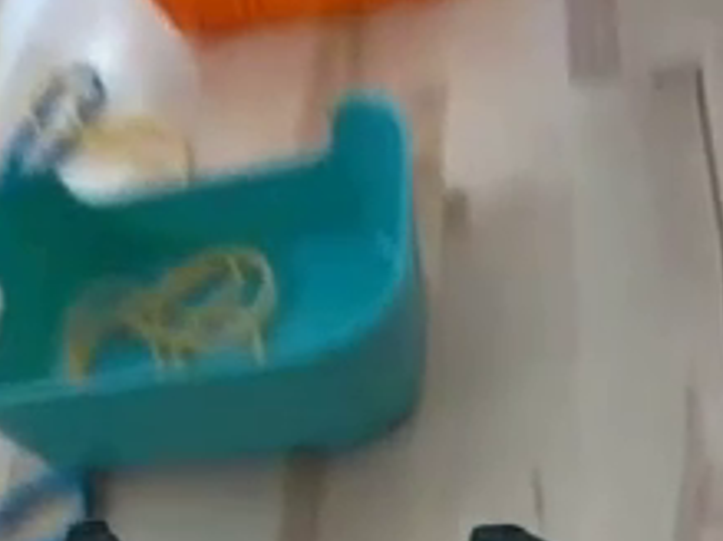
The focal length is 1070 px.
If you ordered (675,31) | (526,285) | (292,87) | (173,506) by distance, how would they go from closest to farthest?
(173,506) < (526,285) < (675,31) < (292,87)

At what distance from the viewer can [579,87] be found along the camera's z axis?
1.329 ft

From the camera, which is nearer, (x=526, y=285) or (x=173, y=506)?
(x=173, y=506)

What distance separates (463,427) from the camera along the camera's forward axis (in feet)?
1.055

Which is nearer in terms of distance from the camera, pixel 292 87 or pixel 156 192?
pixel 156 192

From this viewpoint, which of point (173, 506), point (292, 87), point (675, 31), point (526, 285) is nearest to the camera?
point (173, 506)

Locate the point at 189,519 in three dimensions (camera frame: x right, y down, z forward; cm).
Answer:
(-5.4, 7.7, 32.4)

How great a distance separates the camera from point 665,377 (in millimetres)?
316

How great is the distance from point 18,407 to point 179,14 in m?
0.233

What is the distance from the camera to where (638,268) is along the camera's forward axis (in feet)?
1.127

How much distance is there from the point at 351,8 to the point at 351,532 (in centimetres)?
25.1

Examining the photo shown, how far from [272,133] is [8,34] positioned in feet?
0.651

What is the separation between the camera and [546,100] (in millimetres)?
404

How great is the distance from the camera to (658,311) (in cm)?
33.1

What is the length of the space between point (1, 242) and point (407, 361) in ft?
0.500

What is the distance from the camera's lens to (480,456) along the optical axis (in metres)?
0.313

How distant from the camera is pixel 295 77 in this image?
0.456 meters

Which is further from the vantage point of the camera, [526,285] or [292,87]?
[292,87]

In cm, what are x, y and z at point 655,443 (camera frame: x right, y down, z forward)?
(7.9, 4.8, 30.3)

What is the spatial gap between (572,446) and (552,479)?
0.46 inches

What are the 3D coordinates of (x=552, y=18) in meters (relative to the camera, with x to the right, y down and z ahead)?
(0.070, -0.095, 0.433)

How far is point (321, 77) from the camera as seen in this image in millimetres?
451

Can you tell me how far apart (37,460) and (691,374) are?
0.211 m
